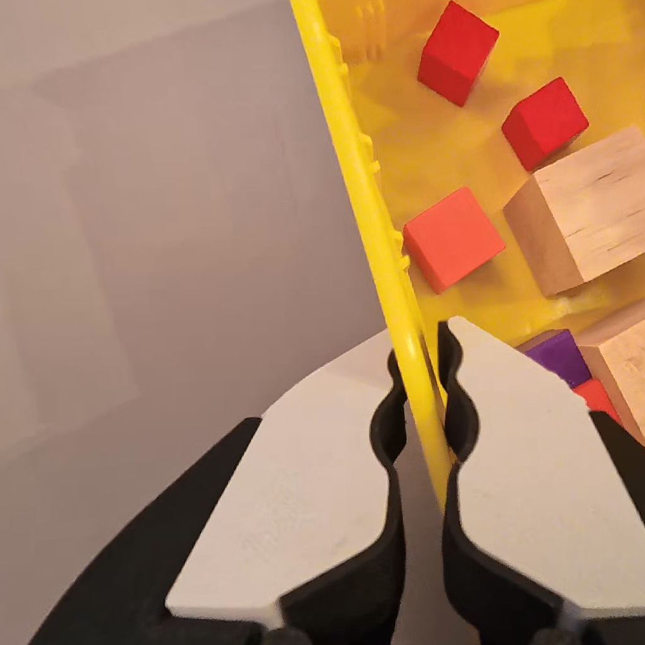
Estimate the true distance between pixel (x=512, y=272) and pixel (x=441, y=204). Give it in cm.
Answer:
4.2
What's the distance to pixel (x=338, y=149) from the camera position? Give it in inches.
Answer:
4.2
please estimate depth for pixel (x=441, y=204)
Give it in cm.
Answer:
16.6
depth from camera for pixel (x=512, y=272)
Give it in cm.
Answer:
18.5
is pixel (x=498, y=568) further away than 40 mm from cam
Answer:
Yes
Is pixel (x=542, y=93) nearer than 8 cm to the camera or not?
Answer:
No
